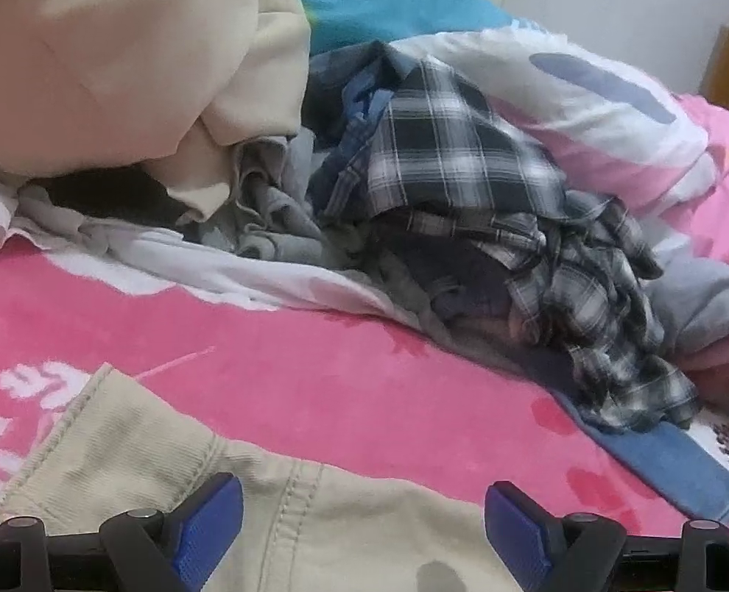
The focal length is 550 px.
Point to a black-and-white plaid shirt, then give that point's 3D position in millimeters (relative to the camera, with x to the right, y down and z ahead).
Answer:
[458,149], at (70, -111, 400)

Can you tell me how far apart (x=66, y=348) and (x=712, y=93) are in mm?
2556

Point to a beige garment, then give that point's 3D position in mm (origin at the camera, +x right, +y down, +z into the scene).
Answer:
(127, 443), at (-62, 37, 131)

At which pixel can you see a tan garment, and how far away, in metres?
(90,46), 0.256 metres

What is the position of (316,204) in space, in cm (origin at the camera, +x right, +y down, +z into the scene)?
(-3.8, -7.3, 43.0)

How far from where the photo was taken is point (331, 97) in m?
0.447

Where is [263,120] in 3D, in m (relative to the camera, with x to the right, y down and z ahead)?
(-0.071, -0.127, 0.377)

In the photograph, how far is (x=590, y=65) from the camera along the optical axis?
20.61 inches

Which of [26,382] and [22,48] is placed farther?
[22,48]

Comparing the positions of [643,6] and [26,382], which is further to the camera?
[643,6]

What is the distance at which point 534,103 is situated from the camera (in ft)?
1.630

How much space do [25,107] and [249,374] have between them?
0.210 meters

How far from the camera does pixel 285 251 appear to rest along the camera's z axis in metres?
0.389

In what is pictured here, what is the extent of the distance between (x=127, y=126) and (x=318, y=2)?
0.306m

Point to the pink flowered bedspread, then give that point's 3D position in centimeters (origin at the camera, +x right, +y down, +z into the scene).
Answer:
[289,384], at (-3.9, 4.6, 28.0)

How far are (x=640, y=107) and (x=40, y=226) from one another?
1.994ft

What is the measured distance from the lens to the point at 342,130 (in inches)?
17.03

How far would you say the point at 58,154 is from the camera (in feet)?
0.990

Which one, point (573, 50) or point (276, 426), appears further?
point (573, 50)

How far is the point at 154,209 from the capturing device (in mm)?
359

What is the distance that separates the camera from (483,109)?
43.9cm
